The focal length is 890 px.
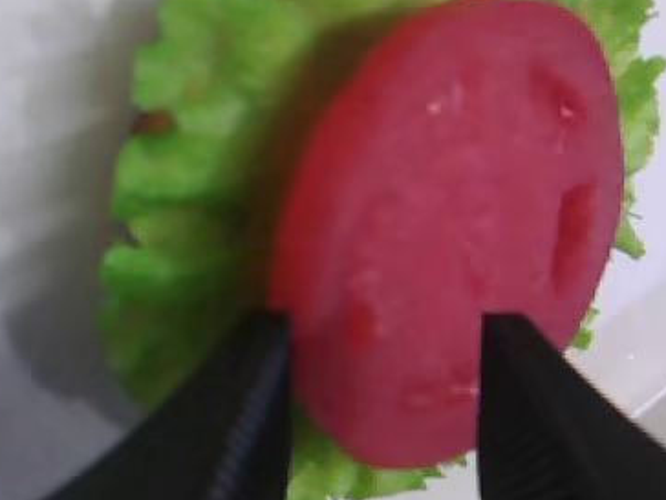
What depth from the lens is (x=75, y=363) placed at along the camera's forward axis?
148 mm

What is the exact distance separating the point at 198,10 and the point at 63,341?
5.9cm

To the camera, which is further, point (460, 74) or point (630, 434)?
point (460, 74)

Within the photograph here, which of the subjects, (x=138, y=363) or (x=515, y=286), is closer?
(x=138, y=363)

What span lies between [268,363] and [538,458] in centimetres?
3.2

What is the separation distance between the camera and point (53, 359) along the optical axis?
0.478 ft

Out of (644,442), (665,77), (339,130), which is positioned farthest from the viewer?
(665,77)

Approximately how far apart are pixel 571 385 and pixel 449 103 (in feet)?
0.162

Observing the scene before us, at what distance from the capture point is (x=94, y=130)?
0.137m

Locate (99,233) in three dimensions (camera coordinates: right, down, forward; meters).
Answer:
(-0.036, -0.003, 0.143)

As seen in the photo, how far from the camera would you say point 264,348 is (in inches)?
4.16

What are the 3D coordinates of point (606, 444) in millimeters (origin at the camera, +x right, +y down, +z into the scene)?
(25, 18, 84)

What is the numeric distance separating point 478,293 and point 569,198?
1.03 inches

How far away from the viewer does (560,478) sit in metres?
0.081

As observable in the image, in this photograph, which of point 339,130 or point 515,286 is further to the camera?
point 515,286

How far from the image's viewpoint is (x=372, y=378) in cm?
13.8

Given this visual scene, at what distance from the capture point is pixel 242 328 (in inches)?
4.40

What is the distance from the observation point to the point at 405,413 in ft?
0.475

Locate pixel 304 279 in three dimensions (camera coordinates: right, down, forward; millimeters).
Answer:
(-4, 4, 124)

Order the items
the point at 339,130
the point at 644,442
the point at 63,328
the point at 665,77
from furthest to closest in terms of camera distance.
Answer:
1. the point at 665,77
2. the point at 63,328
3. the point at 339,130
4. the point at 644,442

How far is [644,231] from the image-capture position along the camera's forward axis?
0.228 m

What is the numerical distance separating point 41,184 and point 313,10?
48mm
